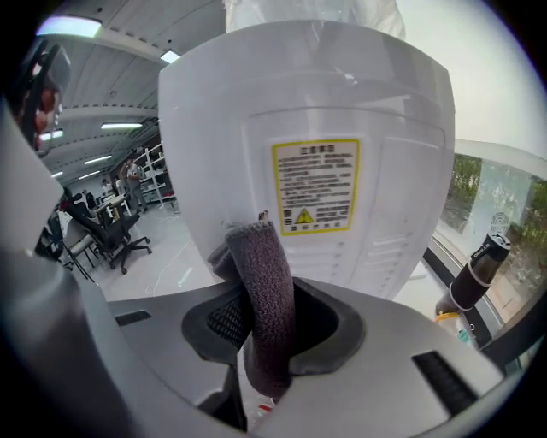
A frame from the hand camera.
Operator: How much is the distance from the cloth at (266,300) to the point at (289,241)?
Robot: 5.4 cm.
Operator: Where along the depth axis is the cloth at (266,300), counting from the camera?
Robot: 7.3 cm.
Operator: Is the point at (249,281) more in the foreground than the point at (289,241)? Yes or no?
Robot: Yes.
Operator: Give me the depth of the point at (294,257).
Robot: 12.1 cm.
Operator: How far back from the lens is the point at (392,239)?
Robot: 10.6 cm.
